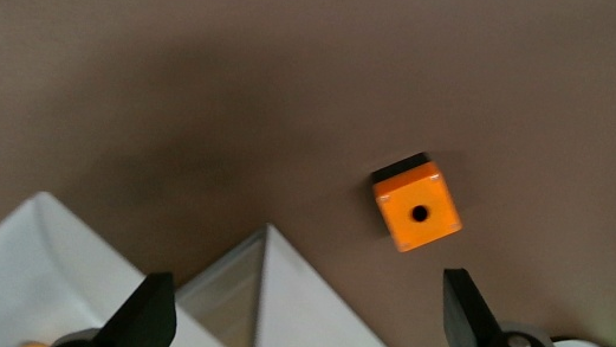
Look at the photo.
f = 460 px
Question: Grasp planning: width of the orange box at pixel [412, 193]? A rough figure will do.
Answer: The width across the orange box at pixel [412, 193] works out to 78 millimetres.

